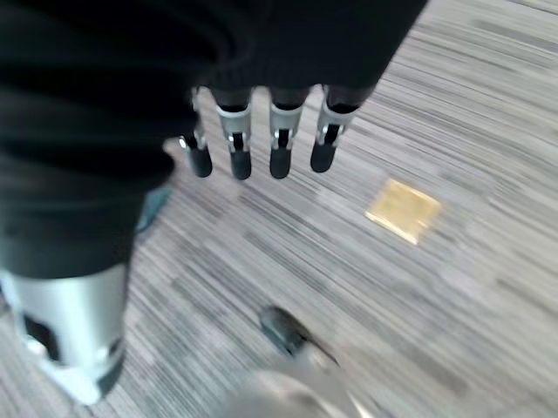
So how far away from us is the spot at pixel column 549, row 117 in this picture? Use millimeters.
Its depth is about 615 mm.

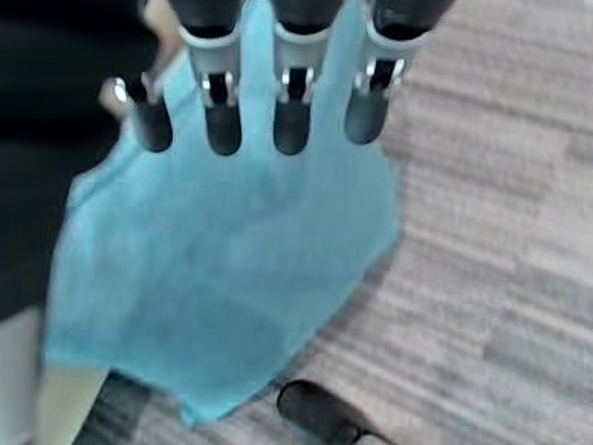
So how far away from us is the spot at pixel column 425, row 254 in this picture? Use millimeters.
Its depth is about 592 mm.

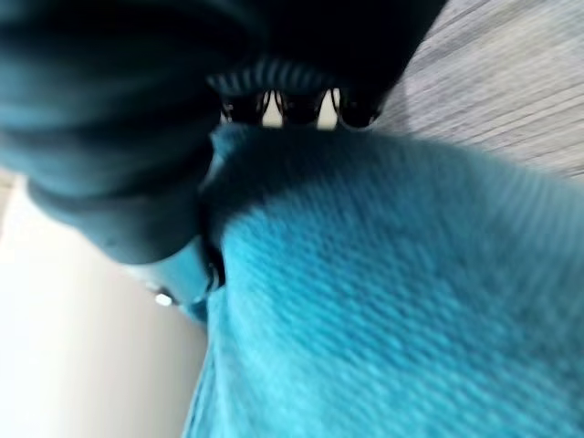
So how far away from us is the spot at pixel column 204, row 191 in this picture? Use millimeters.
Its depth is about 105 mm.

